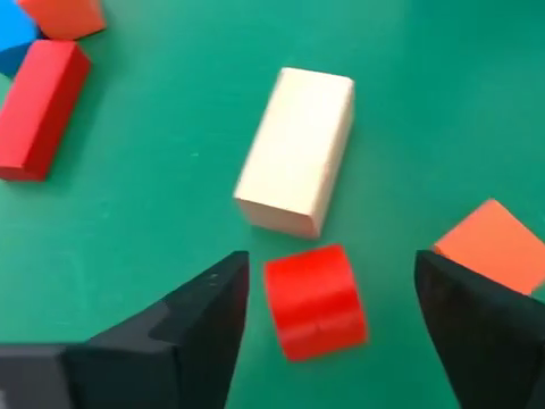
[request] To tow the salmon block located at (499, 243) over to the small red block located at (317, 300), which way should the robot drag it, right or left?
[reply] Left
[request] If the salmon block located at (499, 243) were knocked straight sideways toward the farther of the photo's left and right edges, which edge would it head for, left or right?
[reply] Left
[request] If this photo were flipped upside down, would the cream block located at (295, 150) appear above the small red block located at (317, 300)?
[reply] No
